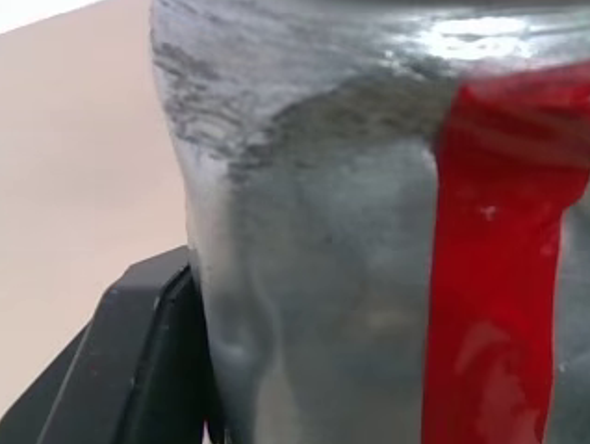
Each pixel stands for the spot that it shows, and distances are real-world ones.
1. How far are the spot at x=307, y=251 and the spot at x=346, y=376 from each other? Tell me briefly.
Looks like 1.2 centimetres.
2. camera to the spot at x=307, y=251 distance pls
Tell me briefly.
Approximately 6.1 centimetres.
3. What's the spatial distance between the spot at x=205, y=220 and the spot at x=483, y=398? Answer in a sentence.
My estimate is 2.9 centimetres.
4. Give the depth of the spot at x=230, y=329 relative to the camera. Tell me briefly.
Approximately 6.9 centimetres.
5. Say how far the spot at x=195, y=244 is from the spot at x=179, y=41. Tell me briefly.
Looks like 1.9 centimetres.
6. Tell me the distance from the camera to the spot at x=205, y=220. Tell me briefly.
About 6.6 centimetres.
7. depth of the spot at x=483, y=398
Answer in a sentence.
That's 6.3 centimetres.
